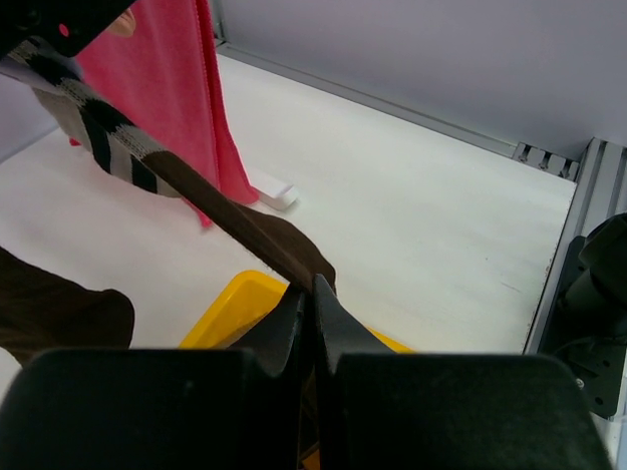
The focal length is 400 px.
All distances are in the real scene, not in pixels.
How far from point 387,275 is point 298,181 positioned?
0.178 m

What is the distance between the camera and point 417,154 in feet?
1.826

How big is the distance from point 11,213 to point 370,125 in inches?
19.62

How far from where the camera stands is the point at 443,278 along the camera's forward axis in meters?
0.433

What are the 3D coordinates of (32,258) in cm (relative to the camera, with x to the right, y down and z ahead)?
(-32.5, 2.7, 45.3)

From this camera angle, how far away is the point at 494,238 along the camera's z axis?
0.465m

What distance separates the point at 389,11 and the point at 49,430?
0.698 m

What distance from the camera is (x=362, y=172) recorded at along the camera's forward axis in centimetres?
53.5

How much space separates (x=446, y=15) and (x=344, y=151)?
0.827 ft

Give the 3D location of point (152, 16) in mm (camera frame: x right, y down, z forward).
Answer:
(-140, -190, 342)

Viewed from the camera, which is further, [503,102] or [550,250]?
[503,102]

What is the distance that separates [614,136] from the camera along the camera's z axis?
55.8 centimetres

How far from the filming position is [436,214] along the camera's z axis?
48.8cm

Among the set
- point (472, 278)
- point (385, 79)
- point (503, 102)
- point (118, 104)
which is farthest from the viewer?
point (385, 79)

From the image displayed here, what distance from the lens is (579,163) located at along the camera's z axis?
59.3 centimetres

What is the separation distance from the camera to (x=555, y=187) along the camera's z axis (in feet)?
1.688

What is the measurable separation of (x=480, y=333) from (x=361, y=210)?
0.641 ft

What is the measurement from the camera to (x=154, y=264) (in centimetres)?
44.7

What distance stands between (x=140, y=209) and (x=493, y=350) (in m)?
0.435

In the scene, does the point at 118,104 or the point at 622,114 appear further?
the point at 622,114

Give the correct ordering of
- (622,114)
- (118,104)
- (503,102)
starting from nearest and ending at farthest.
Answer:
(118,104)
(622,114)
(503,102)

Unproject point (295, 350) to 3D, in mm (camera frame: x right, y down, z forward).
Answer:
(-4, 24, 80)
